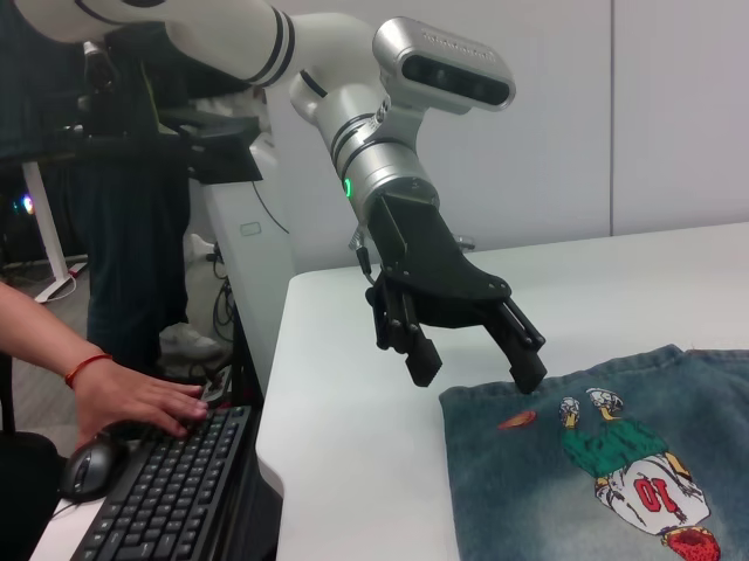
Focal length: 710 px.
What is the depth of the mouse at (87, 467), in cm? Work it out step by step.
True size ≈ 6.2 cm
Endpoints: (70, 458), (116, 482)
Apparent size = √((116 − 70)² + (482 − 458)²) = 52 px
Distance = focal length × true size / apparent size = 710 × 6.2 / 52 = 84.7 cm
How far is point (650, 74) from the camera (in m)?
0.78
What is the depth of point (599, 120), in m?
0.79
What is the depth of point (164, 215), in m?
1.59
